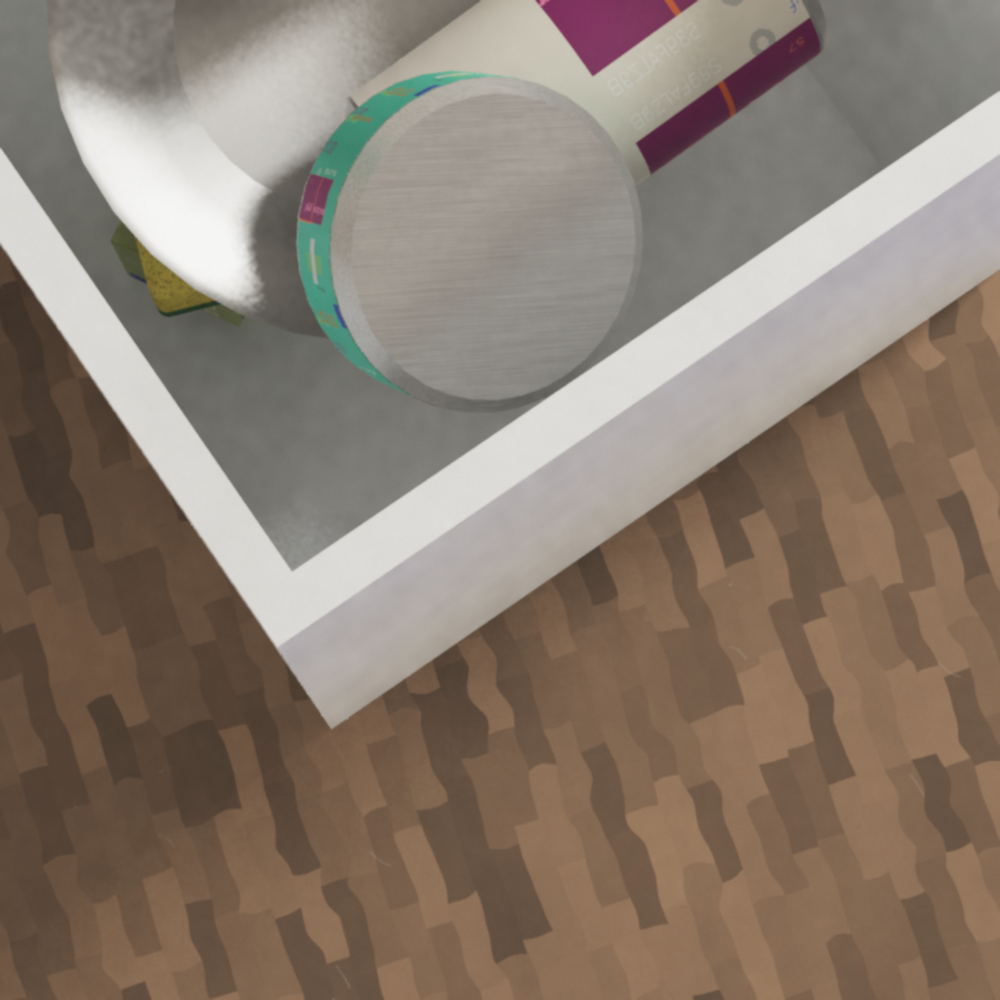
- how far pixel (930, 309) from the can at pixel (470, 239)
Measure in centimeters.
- 22.2 cm
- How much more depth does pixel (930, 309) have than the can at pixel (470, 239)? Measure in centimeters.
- 17.0 cm
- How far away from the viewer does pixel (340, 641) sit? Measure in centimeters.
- 66.6 cm
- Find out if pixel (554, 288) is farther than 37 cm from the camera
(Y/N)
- Y
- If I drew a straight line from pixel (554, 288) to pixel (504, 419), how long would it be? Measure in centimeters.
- 17.1 cm
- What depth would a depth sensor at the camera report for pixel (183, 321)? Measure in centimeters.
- 84.5 cm
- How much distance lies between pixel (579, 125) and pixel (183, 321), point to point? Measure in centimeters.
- 21.9 cm
